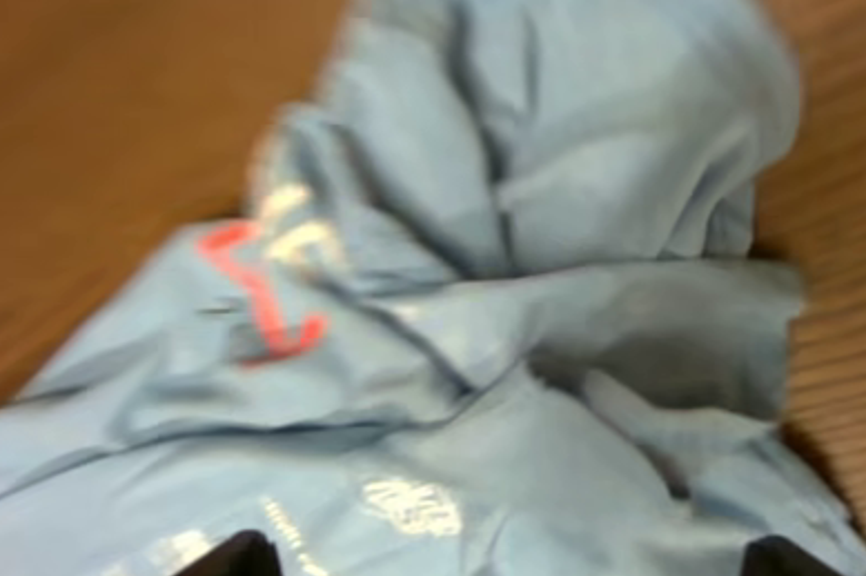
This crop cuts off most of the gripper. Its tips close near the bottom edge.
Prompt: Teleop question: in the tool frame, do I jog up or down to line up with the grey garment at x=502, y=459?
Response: down

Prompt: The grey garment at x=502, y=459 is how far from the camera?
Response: 30.9 cm

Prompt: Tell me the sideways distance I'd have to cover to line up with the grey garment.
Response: 0.4 cm left

